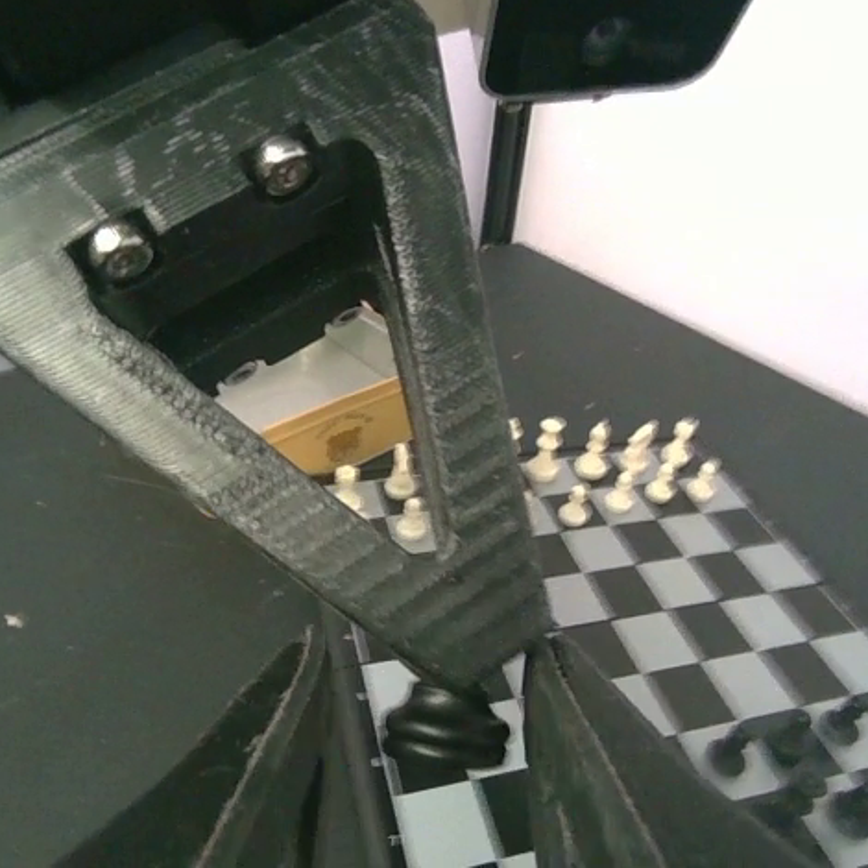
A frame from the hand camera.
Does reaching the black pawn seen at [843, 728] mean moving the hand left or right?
right
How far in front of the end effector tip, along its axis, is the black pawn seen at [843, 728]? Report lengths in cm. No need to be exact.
15 centimetres
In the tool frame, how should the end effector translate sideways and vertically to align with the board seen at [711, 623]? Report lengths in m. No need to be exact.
right: 0.15 metres, then down: 0.18 metres
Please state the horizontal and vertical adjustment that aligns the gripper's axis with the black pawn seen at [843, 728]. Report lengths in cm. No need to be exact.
right: 18 centimetres, then down: 18 centimetres
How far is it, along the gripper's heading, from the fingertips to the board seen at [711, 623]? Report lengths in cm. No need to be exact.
22 centimetres
